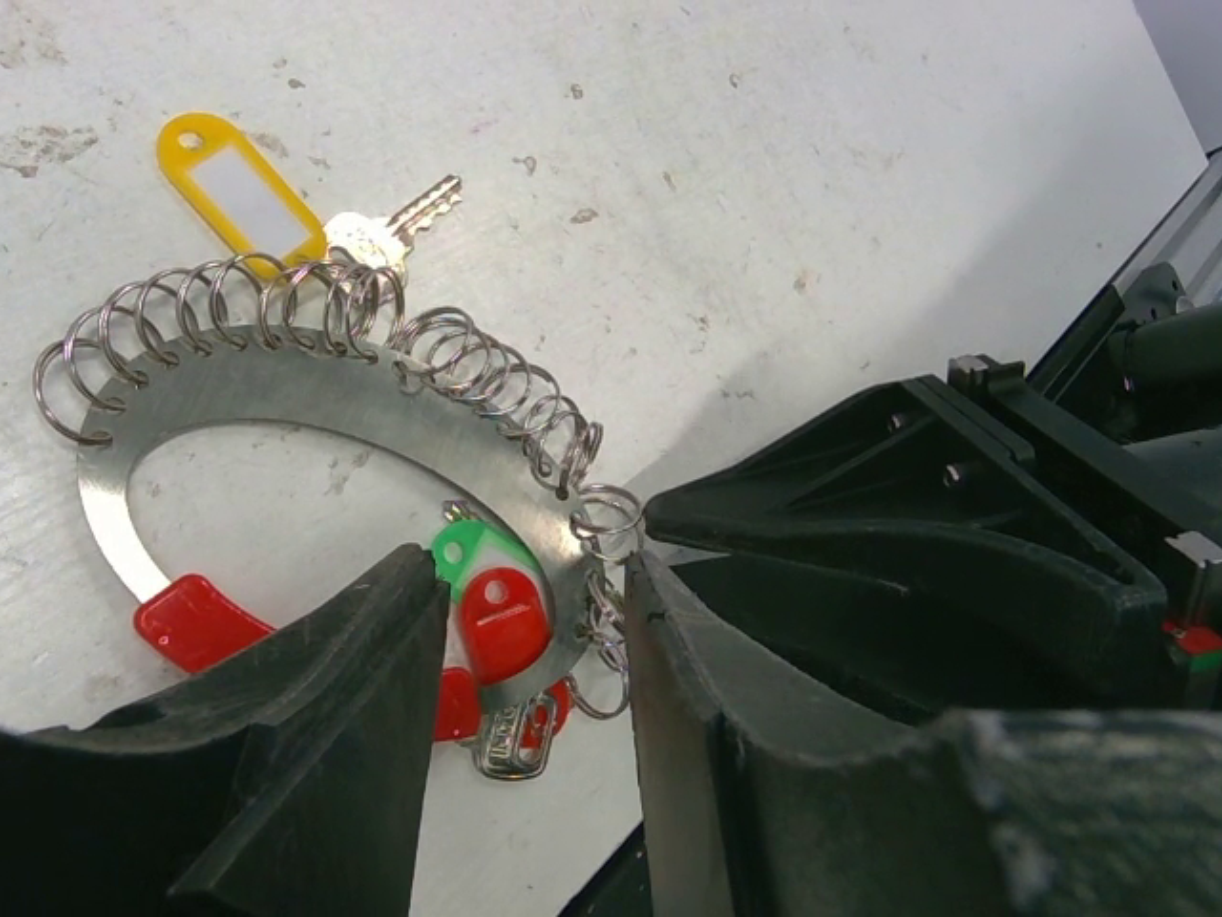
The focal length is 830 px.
1. Pulling the silver key located at (379,239) to centre it in the picture: is the leading edge its left or right side?
Right
2. To centre the red-tagged key located at (199,629), which direction would be productive to pan, right or left?
Left
3. When the yellow tag located at (220,172) is dragged toward the photo's centre, which side of it leads, right or left?
Right
